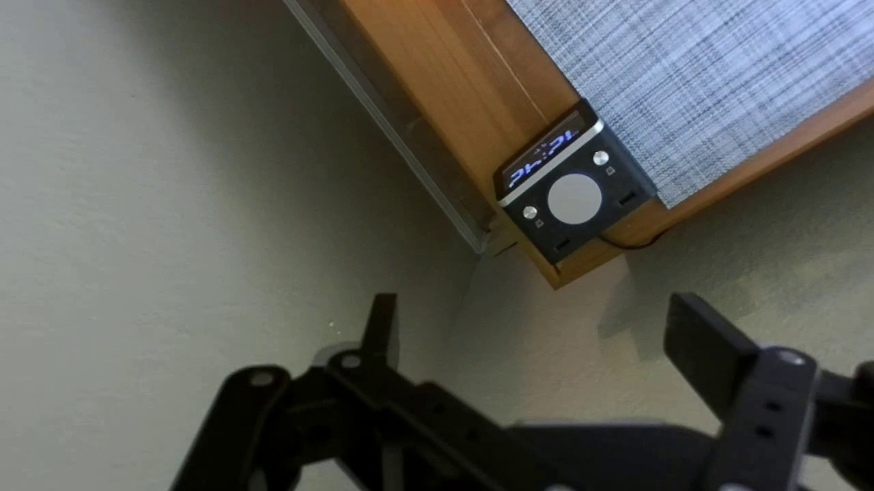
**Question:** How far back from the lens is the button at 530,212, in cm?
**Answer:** approx. 38.8 cm

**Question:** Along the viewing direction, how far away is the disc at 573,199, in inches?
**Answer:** approx. 14.8 in

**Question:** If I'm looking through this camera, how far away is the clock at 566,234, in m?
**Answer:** approx. 0.390 m

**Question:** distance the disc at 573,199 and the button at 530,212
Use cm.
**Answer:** approx. 3.4 cm

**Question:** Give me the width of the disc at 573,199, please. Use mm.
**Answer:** approx. 40 mm

